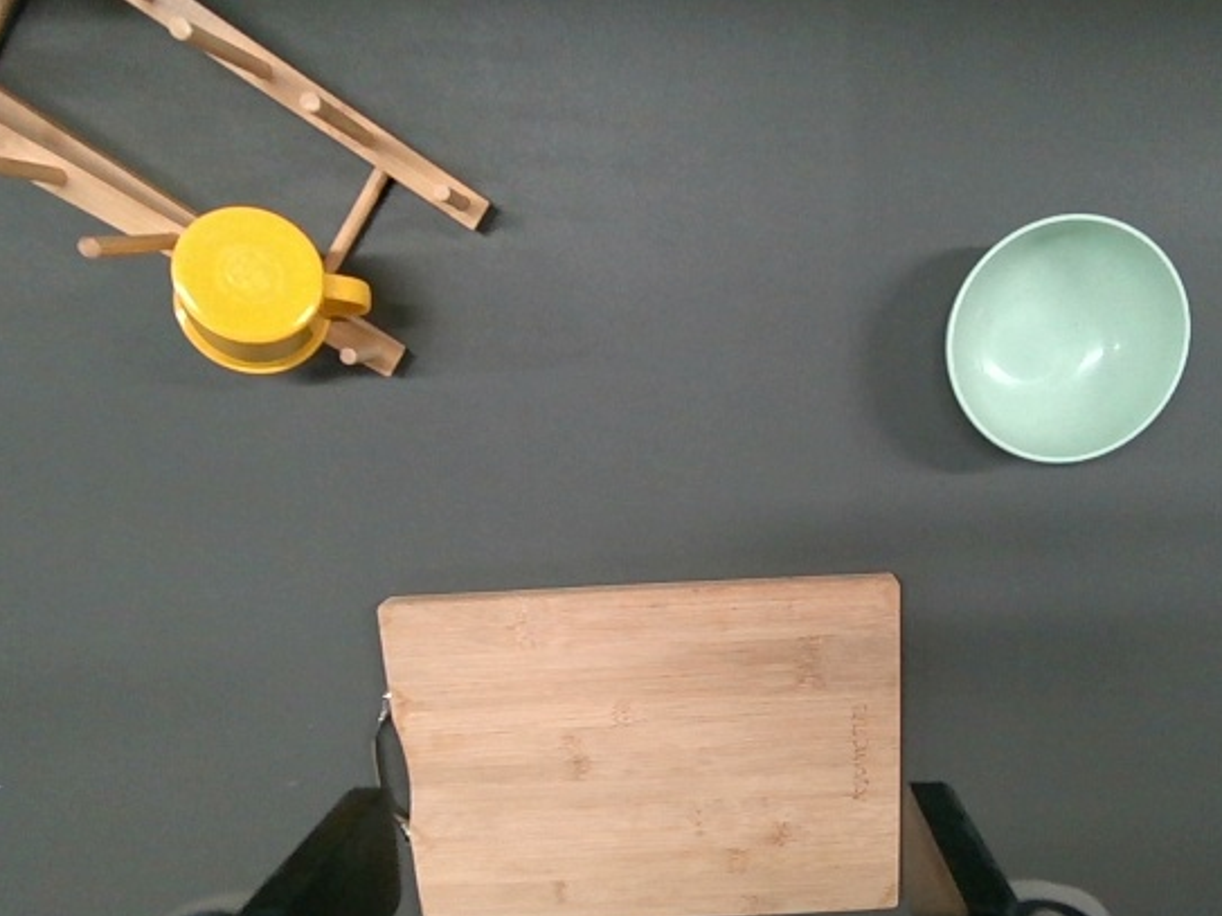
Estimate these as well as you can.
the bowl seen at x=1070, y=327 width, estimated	0.132 meters
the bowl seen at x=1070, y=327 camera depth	0.521 meters
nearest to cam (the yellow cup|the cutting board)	the yellow cup
